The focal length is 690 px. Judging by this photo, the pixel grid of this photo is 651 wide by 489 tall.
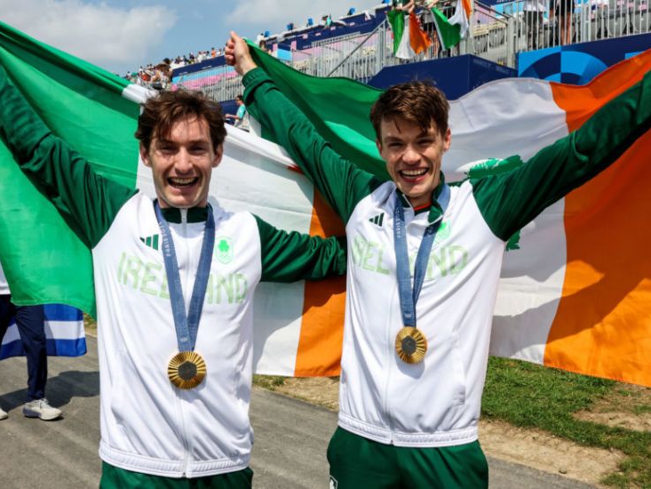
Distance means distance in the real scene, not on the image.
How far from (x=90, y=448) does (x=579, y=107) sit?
4484 mm

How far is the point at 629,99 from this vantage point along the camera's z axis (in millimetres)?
2382

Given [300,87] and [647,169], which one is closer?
[647,169]

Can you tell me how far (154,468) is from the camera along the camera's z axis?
92.9 inches

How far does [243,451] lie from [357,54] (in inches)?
571

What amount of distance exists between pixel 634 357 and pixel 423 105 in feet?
5.15

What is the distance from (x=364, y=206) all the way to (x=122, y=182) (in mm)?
1319

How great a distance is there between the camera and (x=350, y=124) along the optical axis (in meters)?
3.80

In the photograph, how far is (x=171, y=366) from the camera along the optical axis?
236cm

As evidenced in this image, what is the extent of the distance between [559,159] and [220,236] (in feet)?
4.11

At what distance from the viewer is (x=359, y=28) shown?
23.8m

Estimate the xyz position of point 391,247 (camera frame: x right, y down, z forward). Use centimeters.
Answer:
(25, 1, 262)

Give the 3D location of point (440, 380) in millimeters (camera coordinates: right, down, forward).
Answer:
(423, 500, 2524)

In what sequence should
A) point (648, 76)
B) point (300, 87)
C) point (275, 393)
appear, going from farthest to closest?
1. point (275, 393)
2. point (300, 87)
3. point (648, 76)

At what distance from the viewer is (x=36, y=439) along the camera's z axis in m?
5.77

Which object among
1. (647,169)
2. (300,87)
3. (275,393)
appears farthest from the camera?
(275,393)

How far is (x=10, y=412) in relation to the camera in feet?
21.4

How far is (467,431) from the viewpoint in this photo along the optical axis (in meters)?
2.55

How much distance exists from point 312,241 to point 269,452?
292 cm

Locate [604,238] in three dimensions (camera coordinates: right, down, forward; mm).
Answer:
(1307, -27, 3220)

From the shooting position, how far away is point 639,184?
3.11m

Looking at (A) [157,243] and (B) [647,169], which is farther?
(B) [647,169]

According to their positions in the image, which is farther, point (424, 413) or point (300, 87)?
point (300, 87)
